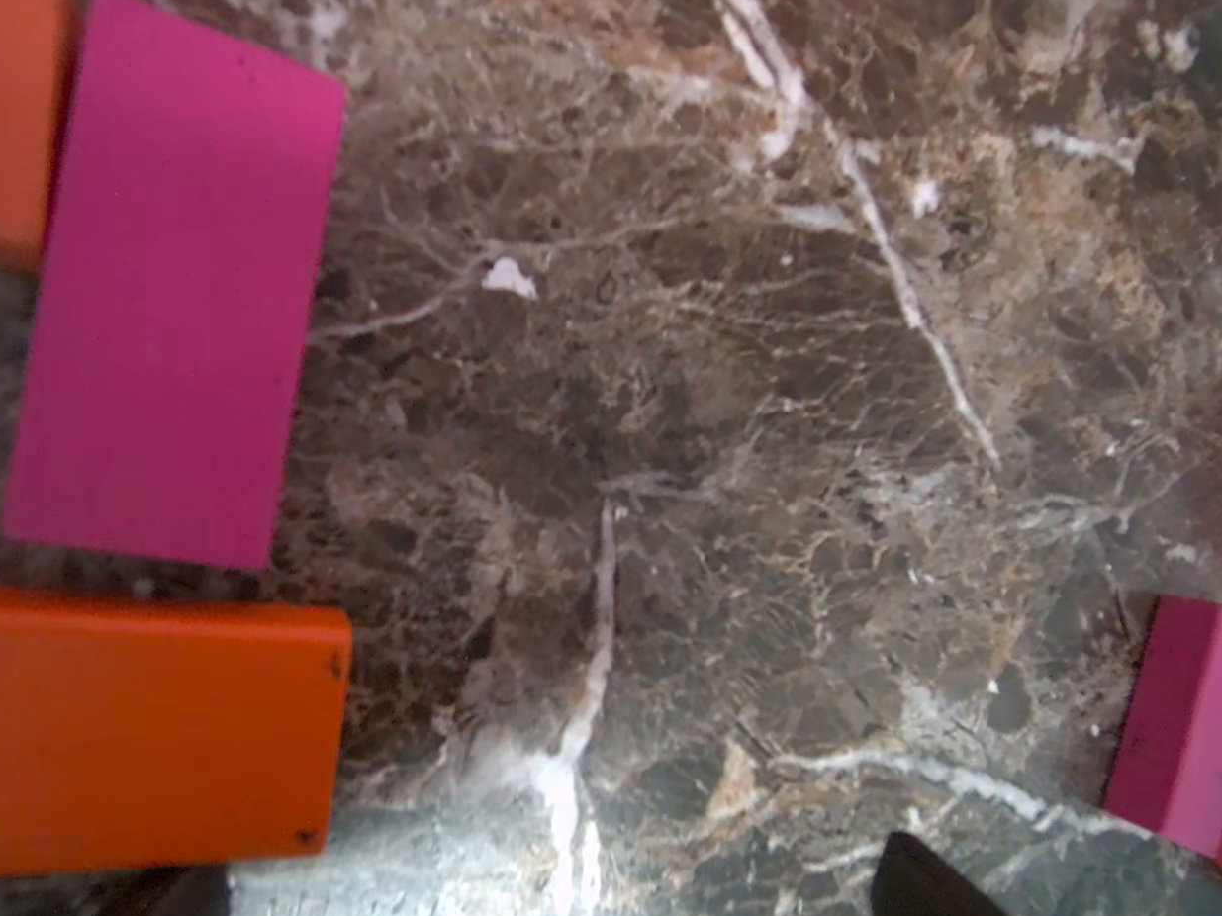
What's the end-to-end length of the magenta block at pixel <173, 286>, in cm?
about 5.9 cm
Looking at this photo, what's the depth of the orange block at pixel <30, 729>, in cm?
about 7.5 cm
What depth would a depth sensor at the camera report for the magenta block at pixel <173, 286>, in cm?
about 7.9 cm
